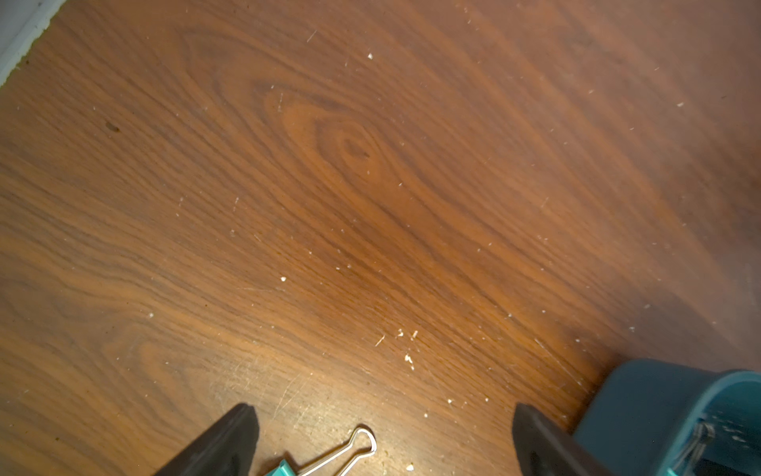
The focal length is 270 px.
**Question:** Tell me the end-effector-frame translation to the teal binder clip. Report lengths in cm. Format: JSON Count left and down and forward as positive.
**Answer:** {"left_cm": 3.2, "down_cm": 11.2, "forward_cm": 4.5}

